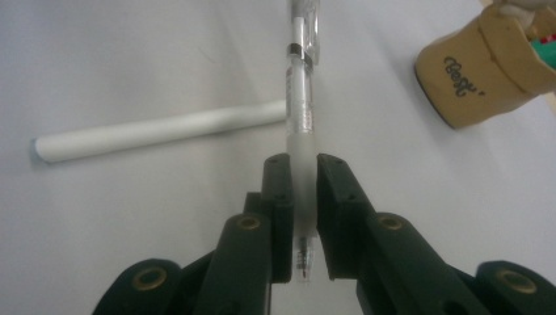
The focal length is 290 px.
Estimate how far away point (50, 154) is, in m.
0.120
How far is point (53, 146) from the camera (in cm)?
12.1
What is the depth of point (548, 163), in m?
0.283
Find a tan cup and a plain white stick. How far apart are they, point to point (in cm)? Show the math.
Tan cup: pixel (481, 71), depth: about 20.2 cm
Plain white stick: pixel (74, 145), depth: about 12.4 cm
Gap in the image plane: about 24.2 cm
Depth gap = 20.2 - 12.4 = 7.8 cm
Straight-line distance = sqrt(gap in the image plane^2 + depth gap^2) = sqrt(24.2^2 + 7.8^2) = 25.4 cm
